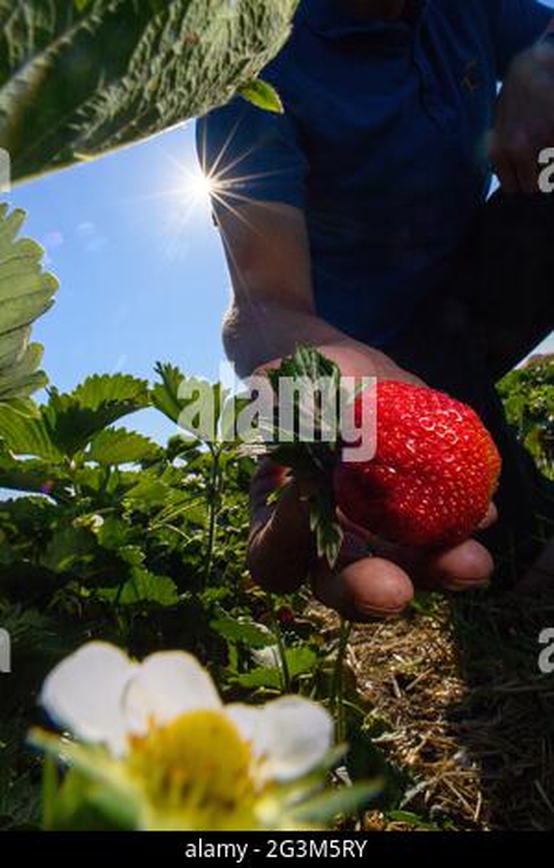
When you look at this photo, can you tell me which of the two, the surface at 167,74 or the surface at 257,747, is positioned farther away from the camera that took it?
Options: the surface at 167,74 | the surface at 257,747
the surface at 167,74

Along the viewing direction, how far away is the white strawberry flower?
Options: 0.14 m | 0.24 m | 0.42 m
0.14 m

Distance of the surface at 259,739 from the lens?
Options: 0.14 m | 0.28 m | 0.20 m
0.14 m

